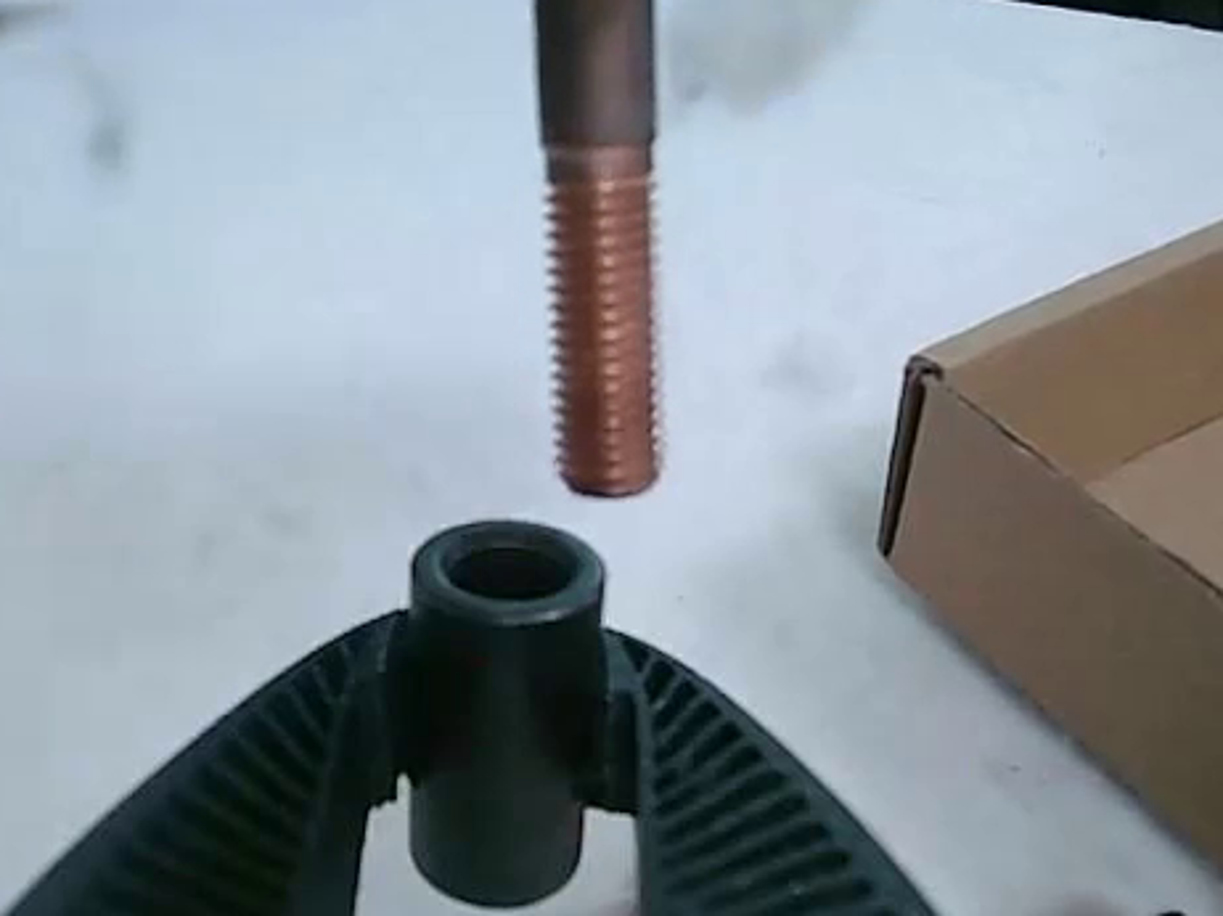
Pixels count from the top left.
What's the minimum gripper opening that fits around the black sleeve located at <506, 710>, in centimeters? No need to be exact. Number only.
2
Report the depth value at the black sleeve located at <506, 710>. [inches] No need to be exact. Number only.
5
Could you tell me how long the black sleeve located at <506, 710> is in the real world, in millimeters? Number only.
41
